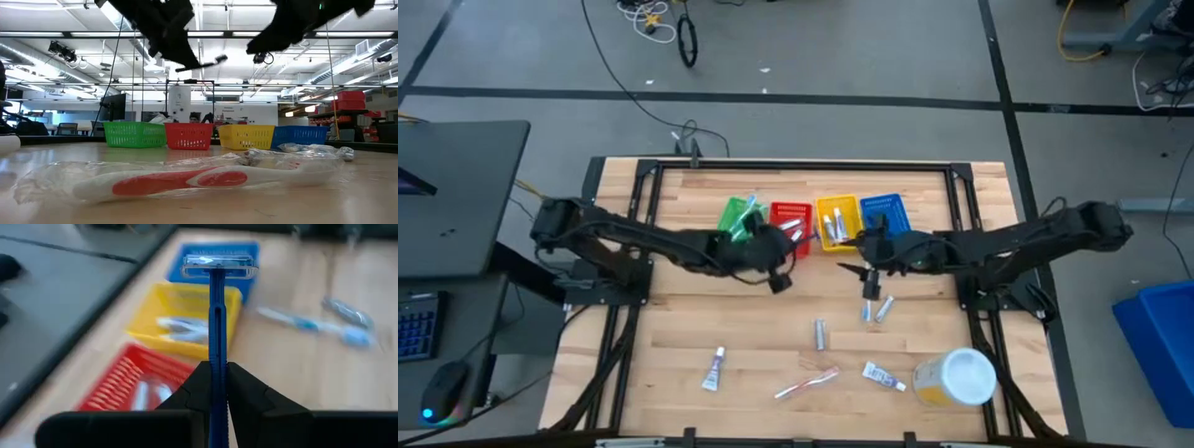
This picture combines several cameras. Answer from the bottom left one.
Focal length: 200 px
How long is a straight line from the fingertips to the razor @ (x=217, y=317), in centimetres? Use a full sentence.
Measured from the fingertips, the razor @ (x=217, y=317) is 3.0cm away.
